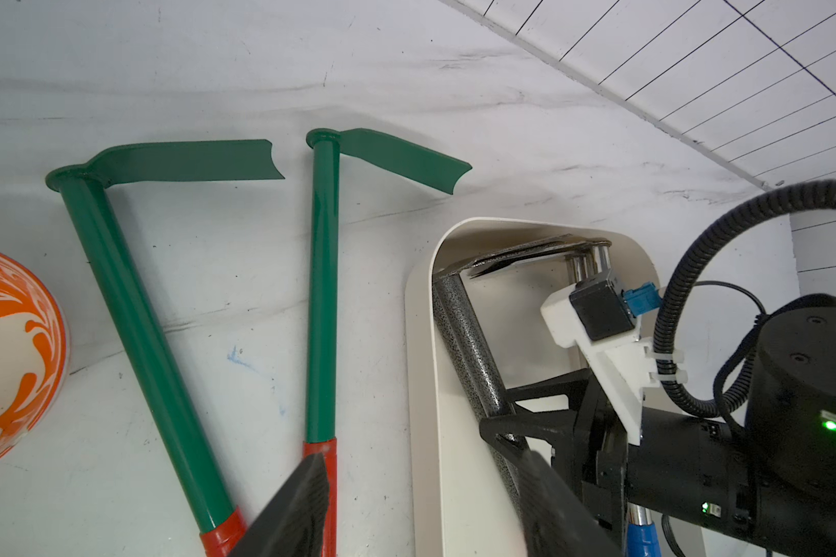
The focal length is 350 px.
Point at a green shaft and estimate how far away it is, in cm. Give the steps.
Position in the image: (86, 202)
Endpoints: (77, 177), (219, 524)
Apparent size = sqrt((219 - 77)**2 + (524 - 177)**2) = 375 px
Actual size ~ 22.3 cm
Distance from the camera = focal length * actual size / apparent size = 350 * 22.3 / 375 = 20.8 cm
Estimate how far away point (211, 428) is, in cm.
24.2
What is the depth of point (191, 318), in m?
0.249
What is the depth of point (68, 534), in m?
0.205
